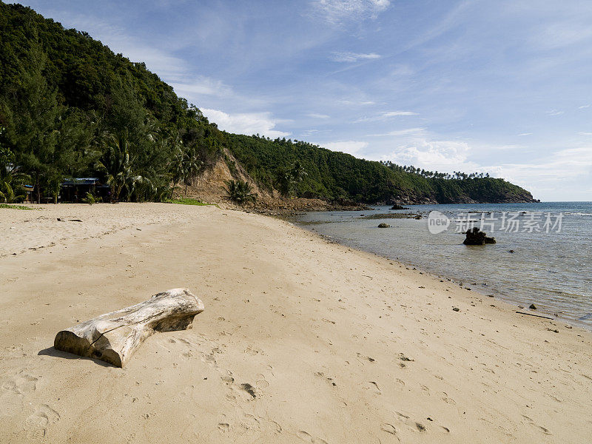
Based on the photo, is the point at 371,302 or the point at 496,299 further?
the point at 496,299

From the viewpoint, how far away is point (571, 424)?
12.0ft

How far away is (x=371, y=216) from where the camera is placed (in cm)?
5959

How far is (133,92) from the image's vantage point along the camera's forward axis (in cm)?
4316

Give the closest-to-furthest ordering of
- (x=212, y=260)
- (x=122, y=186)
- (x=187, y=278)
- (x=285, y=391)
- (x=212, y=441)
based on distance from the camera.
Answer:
1. (x=212, y=441)
2. (x=285, y=391)
3. (x=187, y=278)
4. (x=212, y=260)
5. (x=122, y=186)

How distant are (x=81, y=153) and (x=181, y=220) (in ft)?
62.0

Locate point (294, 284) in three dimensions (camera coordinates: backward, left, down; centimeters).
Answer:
(-762, 3, 154)

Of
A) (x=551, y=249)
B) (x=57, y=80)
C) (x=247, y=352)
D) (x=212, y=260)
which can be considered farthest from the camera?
(x=57, y=80)

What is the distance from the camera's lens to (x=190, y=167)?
5741 centimetres

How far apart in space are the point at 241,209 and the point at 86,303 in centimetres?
4918

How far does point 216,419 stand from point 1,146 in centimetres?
3004

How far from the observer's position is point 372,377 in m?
3.97

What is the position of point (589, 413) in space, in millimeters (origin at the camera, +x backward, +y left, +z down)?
(-3932, -3726, 2429)

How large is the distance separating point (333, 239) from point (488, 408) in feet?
64.6

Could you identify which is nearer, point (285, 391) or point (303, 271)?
point (285, 391)

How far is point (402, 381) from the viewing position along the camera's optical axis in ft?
13.1

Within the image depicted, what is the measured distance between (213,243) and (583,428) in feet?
35.0

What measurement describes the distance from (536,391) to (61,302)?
6929mm

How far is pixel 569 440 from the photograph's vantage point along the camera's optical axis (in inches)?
133

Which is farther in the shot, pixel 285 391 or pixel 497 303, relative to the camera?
pixel 497 303

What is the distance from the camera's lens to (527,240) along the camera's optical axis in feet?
75.6

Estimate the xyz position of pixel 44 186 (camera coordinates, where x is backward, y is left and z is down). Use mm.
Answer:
(-27266, 22124, -3161)

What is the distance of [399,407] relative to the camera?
343cm
